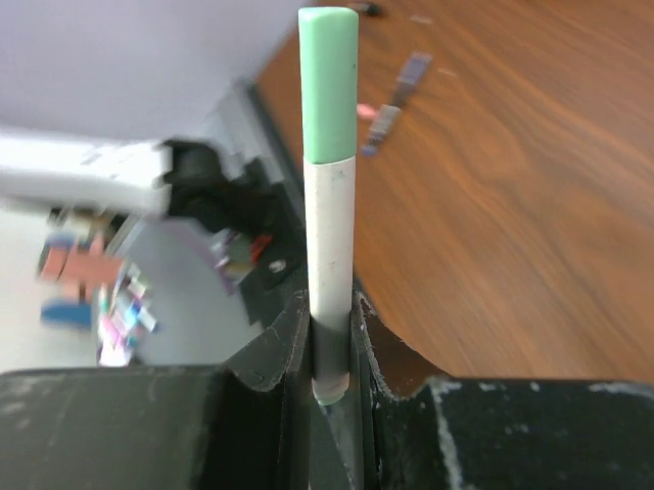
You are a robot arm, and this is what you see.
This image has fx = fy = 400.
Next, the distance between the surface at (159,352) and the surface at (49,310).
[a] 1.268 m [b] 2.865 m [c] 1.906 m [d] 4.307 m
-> [c] 1.906 m
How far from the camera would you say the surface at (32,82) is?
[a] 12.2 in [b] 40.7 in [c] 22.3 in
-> [c] 22.3 in
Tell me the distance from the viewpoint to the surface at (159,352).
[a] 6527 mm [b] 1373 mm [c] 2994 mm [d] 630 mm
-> [d] 630 mm
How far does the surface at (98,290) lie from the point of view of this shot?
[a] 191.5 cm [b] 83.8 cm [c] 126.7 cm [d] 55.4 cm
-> [b] 83.8 cm
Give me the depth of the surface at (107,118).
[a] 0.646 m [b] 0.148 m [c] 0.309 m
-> [a] 0.646 m
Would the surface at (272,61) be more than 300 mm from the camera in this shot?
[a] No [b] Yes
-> [b] Yes
